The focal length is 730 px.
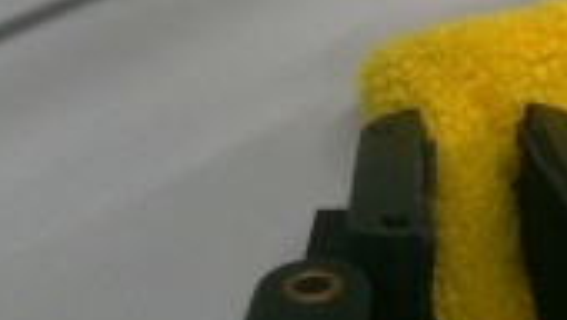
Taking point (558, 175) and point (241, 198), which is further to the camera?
point (241, 198)

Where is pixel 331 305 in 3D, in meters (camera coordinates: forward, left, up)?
(0.064, -0.004, -0.013)

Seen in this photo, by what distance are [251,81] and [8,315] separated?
5.0cm

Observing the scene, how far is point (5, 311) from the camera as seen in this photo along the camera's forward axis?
11.0 centimetres

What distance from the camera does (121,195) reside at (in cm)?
11.6

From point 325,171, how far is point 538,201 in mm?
43

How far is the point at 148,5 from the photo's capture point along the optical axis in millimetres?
129

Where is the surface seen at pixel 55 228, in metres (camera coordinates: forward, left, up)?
(0.114, 0.033, -0.010)

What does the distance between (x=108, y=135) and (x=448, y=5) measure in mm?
63

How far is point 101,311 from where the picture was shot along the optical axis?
109mm

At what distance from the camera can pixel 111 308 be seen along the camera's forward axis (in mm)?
109

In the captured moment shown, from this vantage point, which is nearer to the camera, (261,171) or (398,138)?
(398,138)

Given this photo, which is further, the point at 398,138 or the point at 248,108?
the point at 248,108

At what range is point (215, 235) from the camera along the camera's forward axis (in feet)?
0.372

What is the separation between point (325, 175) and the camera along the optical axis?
4.60 inches

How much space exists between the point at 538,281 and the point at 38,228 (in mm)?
73

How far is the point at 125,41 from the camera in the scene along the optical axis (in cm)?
12.6

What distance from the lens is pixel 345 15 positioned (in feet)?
0.421

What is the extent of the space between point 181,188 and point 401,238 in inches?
2.10

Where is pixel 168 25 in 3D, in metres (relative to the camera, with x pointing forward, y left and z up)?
(0.127, 0.019, 0.023)
